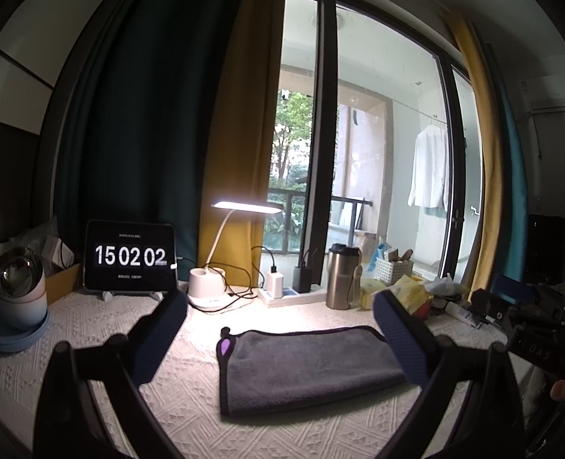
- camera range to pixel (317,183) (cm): 74
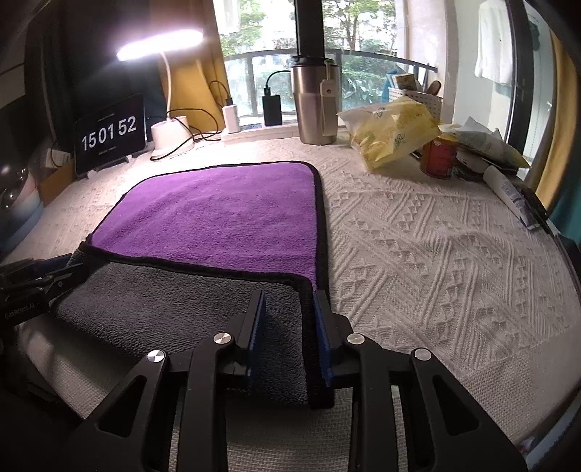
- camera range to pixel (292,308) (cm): 13
